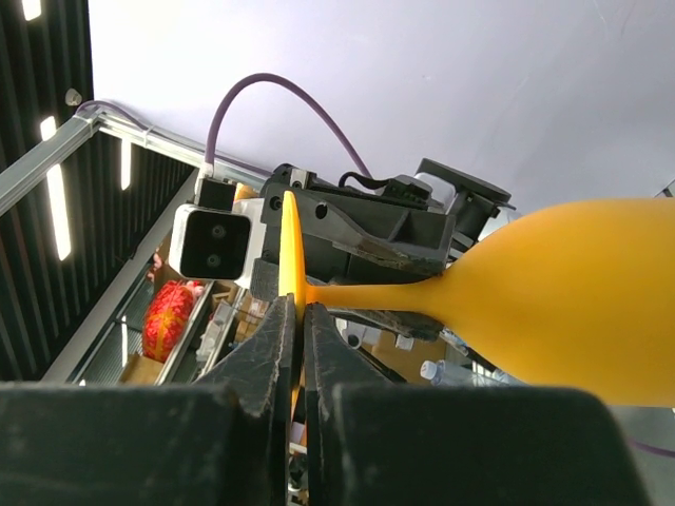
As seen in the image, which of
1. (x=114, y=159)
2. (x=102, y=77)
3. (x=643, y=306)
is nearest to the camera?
(x=643, y=306)

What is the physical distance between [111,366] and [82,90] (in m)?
2.35

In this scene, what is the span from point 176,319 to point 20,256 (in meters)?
1.22

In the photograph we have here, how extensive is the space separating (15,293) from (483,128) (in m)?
3.44

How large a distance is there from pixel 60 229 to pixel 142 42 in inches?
119.62

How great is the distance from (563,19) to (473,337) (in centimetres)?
56.8

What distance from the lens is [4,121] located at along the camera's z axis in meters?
2.40

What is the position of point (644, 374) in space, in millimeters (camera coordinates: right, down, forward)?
(115, 46, 176)

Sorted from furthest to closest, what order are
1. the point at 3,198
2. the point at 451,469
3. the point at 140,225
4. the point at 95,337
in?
the point at 140,225 > the point at 95,337 > the point at 3,198 > the point at 451,469

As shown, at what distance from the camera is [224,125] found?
783 mm

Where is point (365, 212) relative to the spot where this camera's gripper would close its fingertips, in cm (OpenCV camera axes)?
(2.6, -3.8, 8.5)

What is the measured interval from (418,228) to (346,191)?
45 millimetres

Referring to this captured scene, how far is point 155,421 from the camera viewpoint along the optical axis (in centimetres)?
3.2

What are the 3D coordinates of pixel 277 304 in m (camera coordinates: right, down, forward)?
(-0.018, 0.015, 0.133)

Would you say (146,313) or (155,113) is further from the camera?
(146,313)

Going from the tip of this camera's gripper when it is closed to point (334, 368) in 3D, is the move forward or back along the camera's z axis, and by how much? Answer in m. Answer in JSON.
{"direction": "back", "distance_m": 0.062}

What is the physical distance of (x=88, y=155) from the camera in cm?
329.4

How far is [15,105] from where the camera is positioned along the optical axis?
2377 millimetres

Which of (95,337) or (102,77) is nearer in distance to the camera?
(102,77)

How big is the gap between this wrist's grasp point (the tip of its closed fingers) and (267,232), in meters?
0.11

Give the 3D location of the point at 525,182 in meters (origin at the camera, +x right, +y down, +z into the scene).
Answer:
(0.303, -0.114, 0.756)

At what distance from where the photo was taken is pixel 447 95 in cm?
67.9

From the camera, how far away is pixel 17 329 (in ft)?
10.50

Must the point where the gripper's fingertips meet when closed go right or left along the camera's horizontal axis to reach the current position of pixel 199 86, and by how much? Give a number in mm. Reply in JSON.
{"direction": "left", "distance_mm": 214}

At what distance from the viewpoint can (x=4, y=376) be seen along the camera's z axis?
3.24 m

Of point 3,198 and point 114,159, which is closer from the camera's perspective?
point 3,198

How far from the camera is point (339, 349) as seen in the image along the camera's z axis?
0.322 feet
